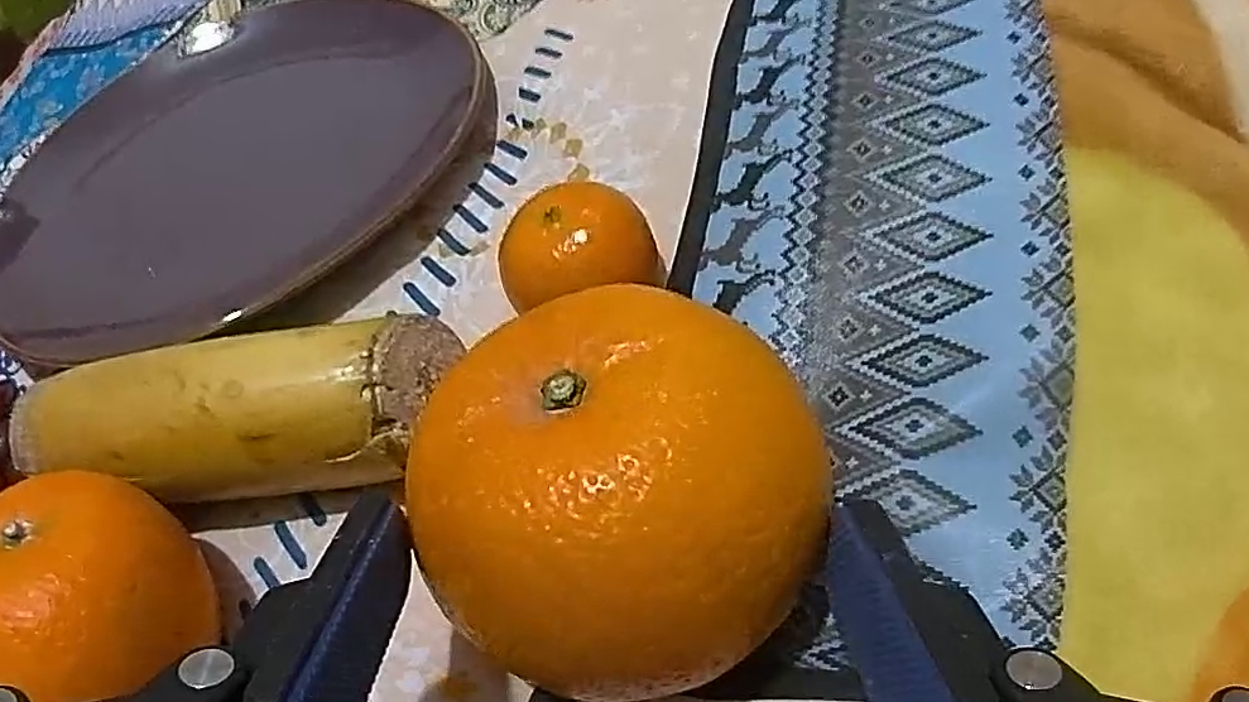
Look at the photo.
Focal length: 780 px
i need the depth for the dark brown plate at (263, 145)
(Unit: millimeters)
Around 247 millimeters
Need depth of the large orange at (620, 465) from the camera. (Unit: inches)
Around 3.9 inches
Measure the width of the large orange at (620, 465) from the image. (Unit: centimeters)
Around 6.1 centimeters
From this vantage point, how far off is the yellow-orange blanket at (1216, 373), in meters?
Around 0.121 meters
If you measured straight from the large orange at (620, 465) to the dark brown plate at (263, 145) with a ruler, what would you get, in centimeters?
Around 20.7 centimeters
